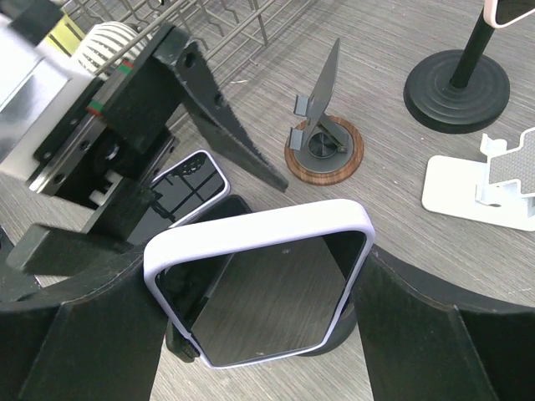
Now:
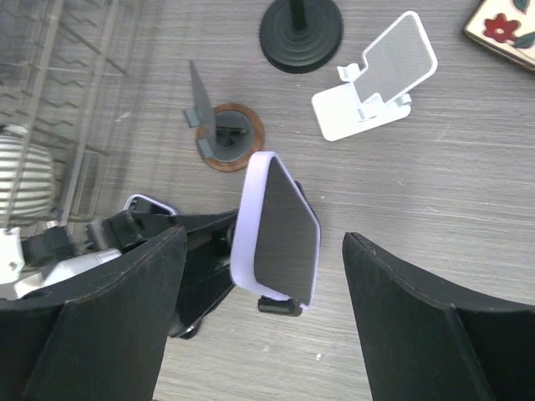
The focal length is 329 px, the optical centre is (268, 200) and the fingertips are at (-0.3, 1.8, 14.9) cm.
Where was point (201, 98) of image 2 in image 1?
[322, 88]
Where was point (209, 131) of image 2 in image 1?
[309, 125]
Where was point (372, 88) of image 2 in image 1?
[513, 172]
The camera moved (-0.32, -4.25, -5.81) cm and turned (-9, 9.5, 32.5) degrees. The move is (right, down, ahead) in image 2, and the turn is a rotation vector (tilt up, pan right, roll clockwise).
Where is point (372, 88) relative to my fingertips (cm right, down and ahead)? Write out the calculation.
In image 1: (513, 172)
Lens distortion: small
Corrected for the turn = (513, 172) rotated by (9, -9.5, -32.5) degrees = (387, 17)
Parallax in y = 17 − 88 = -71 px
Pixels from centre = 17 − 200 = -183 px
Depth = (focal length × move down − pixels from centre × move ahead) / parallax = (329 × (-4.25) − (-183) × (-5.81)) / (-71) = (-1398.25 − 1063.23) / (-71) = -2461.48 / (-71) = 34.7 cm
Right of the camera = (x − centre x) × depth / focal length = (372 − 268) × 34.7 / 329 = 11.0 cm
Down from the camera = (y − centre y) × depth / focal length = (88 − 200) × 34.7 / 329 = -11.8 cm
From the fingertips = (right, down, depth) − fingertips = (11.0, -11.8, 34.7) − (-0.3, 1.8, 14.9) = (11.3, -13.6, 19.8) cm
Between the fingers? no
